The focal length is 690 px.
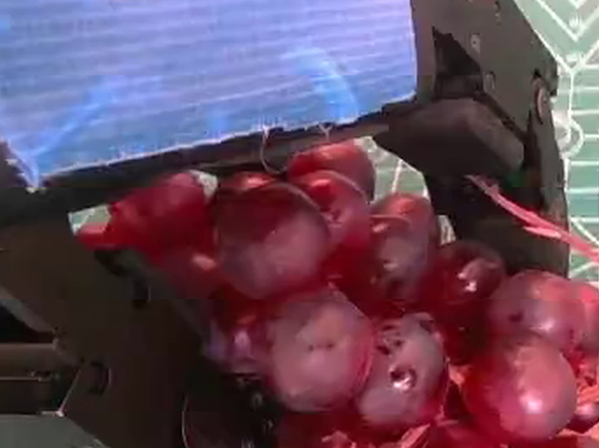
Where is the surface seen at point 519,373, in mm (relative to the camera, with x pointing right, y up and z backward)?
(31, -22, -95)

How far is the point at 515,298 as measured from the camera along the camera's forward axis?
0.10 metres

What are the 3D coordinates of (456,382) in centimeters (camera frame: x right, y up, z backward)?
(2.4, -2.4, -10.3)

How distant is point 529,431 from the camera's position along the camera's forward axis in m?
0.10

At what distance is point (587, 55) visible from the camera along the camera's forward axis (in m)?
0.20

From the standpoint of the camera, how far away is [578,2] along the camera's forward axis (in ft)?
0.73

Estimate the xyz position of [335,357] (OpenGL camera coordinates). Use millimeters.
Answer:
(5, -19, -95)

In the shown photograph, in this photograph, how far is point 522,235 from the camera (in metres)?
0.12

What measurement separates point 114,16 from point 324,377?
0.06 metres

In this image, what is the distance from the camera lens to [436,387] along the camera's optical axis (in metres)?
0.10

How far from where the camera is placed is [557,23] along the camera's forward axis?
22.0 centimetres

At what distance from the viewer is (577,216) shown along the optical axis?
167 mm

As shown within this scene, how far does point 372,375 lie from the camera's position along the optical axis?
0.321ft
